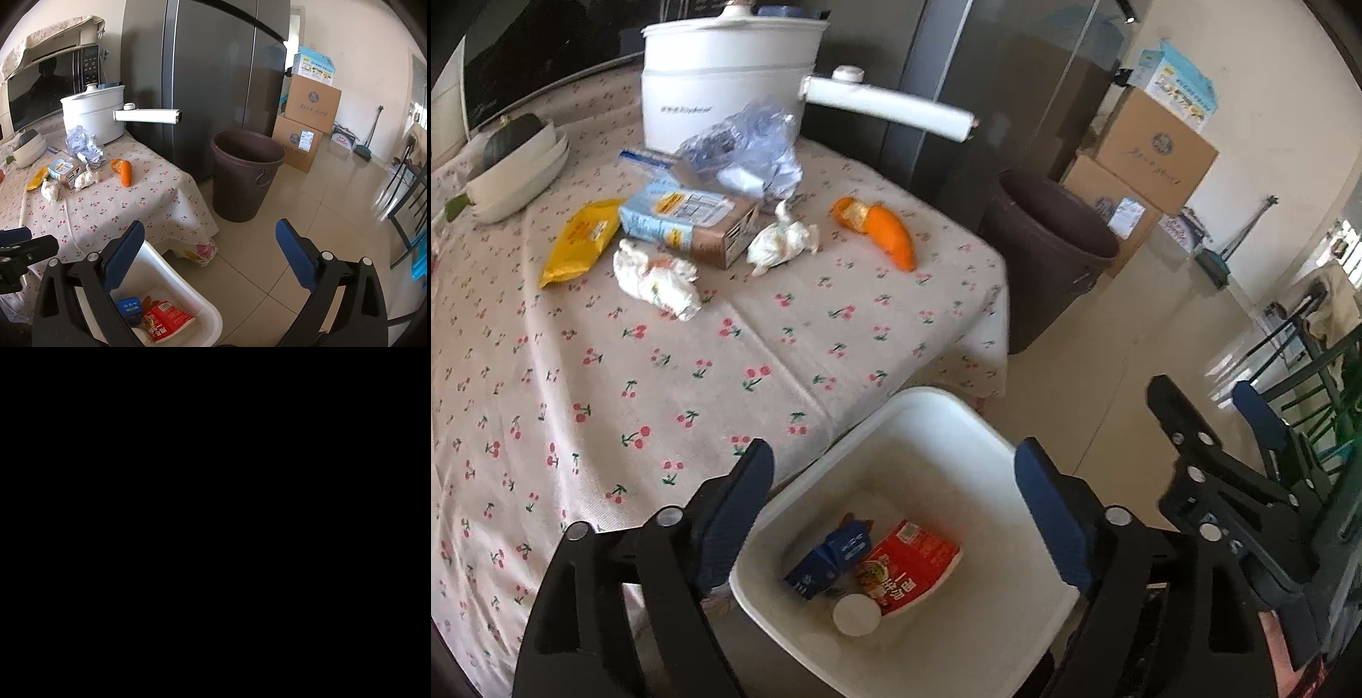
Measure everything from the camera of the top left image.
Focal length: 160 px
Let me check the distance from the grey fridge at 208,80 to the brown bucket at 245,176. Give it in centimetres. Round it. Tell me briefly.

Close to 36cm.

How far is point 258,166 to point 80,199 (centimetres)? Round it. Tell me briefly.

approx 43cm

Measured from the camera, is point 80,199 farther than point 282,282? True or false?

false

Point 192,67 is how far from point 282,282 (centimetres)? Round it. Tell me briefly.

Looks like 76cm.

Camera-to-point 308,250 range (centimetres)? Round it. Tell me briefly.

7cm.

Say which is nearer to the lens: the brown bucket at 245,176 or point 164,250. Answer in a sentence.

Point 164,250 is closest.

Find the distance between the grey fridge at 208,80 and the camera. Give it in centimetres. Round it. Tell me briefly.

51cm or so.

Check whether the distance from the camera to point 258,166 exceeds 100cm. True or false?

false

